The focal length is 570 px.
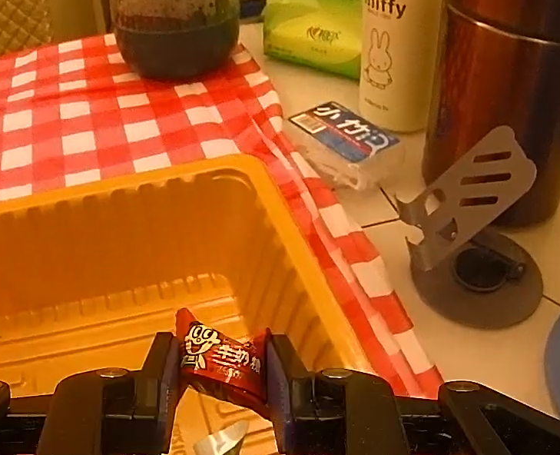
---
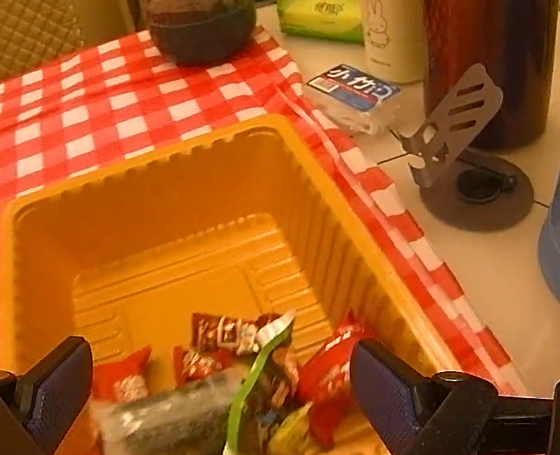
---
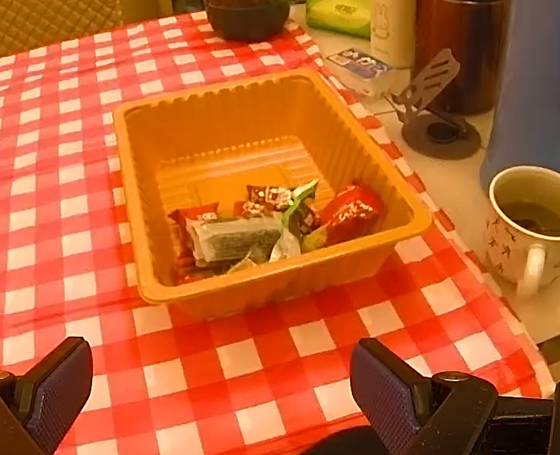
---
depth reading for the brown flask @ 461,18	0.577 metres
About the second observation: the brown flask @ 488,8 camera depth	0.379 metres
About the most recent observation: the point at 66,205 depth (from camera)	0.548 metres
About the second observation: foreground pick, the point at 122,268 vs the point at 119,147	the point at 122,268
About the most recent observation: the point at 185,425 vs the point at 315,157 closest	the point at 185,425
